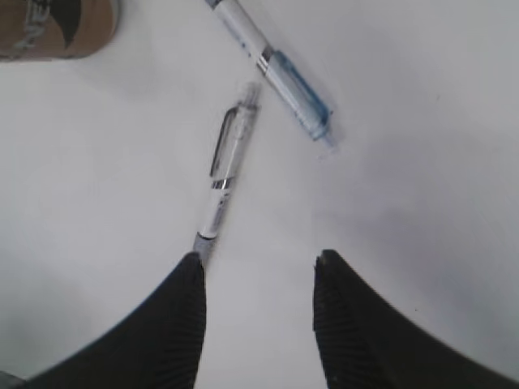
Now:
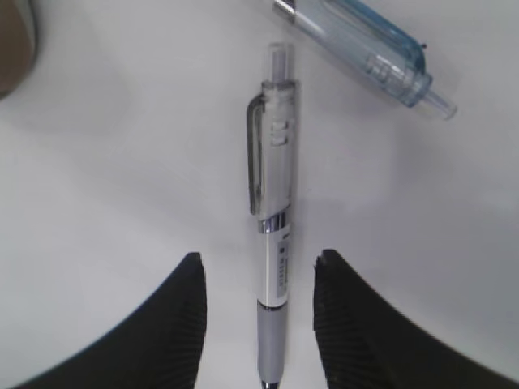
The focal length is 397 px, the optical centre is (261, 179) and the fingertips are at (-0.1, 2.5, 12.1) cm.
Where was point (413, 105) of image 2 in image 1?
[316, 140]
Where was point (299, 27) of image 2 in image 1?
[267, 79]
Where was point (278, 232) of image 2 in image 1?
[222, 191]
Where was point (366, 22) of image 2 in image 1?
[302, 90]
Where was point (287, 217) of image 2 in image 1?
[230, 184]
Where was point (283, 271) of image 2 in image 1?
[218, 216]
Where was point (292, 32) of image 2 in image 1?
[262, 80]
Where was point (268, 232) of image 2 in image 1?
[215, 189]
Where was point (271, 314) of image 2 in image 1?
[204, 241]
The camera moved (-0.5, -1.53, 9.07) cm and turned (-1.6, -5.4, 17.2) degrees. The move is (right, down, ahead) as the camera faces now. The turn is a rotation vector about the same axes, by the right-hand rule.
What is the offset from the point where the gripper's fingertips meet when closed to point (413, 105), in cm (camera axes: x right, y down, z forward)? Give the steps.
In image 1: (316, 140)
Lens distortion: small
Corrected for the turn = (316, 140) rotated by (1.6, 5.4, -17.2) degrees = (338, 108)
Disparity in x = 338 − 413 = -75 px
Pixels from centre = 338 − 261 = 77 px
Depth = (focal length × move right − pixels from centre × move ahead) / disparity = (397 × (-0.5) − 77 × 9.07) / (-75) = (-198.5 − 698.39) / (-75) = -896.89 / (-75) = 12.0 cm
Right of the camera = (x − centre x) × depth / focal length = (413 − 261) × 12.0 / 397 = 4.6 cm
Down from the camera = (y − centre y) × depth / focal length = (105 − 179) × 12.0 / 397 = -2.2 cm
Offset = (right, down, depth) − fingertips = (4.6, -2.2, 12.0) − (-0.1, 2.5, 12.1) = (4.7, -4.7, -0.1) cm
If I closed now, would that point be between the fingertips? no
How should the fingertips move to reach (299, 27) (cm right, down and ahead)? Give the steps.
In image 1: (267, 79)
Lens distortion: small
Corrected for the turn = (267, 79) rotated by (1.6, 5.4, -17.2) degrees = (272, 64)
Disparity in y = 64 − 27 = 37 px
Pixels from centre = 64 − 179 = -115 px
Depth = (focal length × move down − pixels from centre × move ahead) / disparity = (397 × (-1.53) − (-115) × 9.07) / 37 = (-607.41 − (-1043.05)) / 37 = 435.64 / 37 = 11.8 cm
Right of the camera = (x − centre x) × depth / focal length = (299 − 261) × 11.8 / 397 = 1.1 cm
Down from the camera = (y − centre y) × depth / focal length = (27 − 179) × 11.8 / 397 = -4.5 cm
Offset = (right, down, depth) − fingertips = (1.1, -4.5, 11.8) − (-0.1, 2.5, 12.1) = (1.2, -7.0, -0.3) cm
If I closed now, would that point be between the fingertips? no
